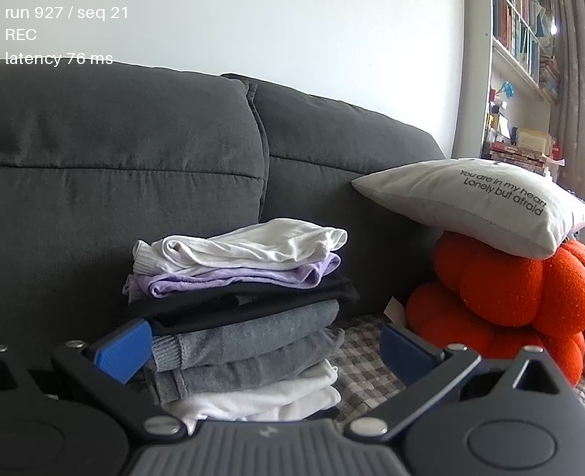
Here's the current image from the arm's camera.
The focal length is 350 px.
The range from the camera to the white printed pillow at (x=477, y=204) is 45 cm.
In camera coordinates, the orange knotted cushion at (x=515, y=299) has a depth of 41 cm.
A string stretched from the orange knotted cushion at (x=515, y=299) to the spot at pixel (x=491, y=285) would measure 4 cm.
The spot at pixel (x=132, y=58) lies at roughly 57 cm from the camera.
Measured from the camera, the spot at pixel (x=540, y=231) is 37 cm away.
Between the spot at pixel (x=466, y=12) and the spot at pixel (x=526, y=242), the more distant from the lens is the spot at pixel (x=466, y=12).
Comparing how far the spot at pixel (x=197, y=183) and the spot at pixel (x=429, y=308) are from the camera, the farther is the spot at pixel (x=429, y=308).
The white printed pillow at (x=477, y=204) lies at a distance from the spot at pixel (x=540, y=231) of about 10 cm.
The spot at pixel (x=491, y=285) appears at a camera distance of 44 cm.
